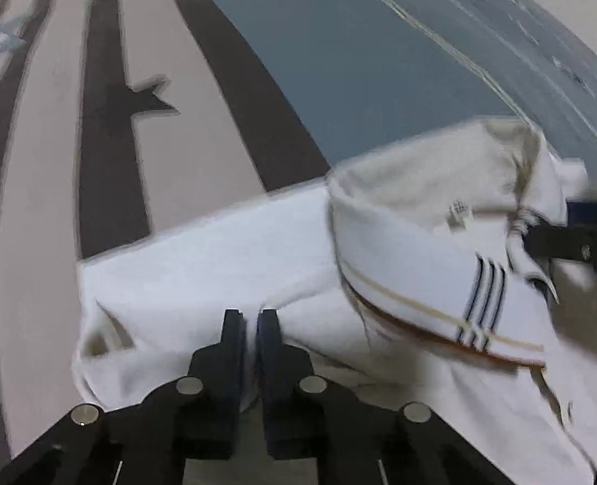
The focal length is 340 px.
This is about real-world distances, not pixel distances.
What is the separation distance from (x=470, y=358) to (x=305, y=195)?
10.8 cm

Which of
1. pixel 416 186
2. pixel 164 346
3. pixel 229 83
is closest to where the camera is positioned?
pixel 164 346

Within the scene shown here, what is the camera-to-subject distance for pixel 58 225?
0.157m

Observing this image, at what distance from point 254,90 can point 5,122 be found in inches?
8.59

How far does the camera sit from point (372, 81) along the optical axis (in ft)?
0.796

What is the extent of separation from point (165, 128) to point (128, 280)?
0.361 ft

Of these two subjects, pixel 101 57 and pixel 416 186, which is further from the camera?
pixel 101 57

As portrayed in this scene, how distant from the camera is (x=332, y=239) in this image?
0.495 ft

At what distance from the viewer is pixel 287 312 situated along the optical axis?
137 mm

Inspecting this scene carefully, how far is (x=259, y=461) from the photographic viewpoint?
0.113m

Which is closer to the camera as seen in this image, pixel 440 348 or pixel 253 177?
pixel 440 348

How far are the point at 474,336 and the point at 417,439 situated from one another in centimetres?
8.1

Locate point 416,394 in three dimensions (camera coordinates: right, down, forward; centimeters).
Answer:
(5.3, 6.5, 12.9)

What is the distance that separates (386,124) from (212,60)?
144mm

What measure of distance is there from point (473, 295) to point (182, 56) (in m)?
0.266

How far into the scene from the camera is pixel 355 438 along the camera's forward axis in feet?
0.215

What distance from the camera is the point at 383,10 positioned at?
31.4 centimetres

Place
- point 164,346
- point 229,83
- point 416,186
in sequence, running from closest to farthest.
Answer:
point 164,346 < point 416,186 < point 229,83

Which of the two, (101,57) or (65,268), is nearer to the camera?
(65,268)

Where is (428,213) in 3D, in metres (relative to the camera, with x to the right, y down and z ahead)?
(0.068, -0.014, 0.167)

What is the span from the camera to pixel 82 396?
0.117m

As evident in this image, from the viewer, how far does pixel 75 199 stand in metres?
0.165

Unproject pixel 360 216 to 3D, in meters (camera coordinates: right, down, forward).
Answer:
(0.026, -0.011, 0.141)
